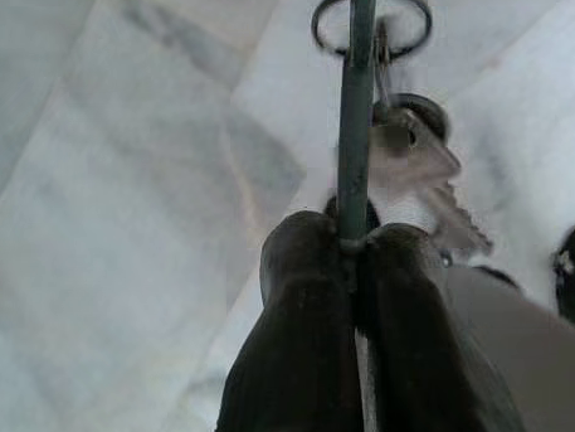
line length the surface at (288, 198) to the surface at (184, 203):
0.131 metres.
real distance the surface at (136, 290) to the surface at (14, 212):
0.185 metres.
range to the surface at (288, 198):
0.639 metres.
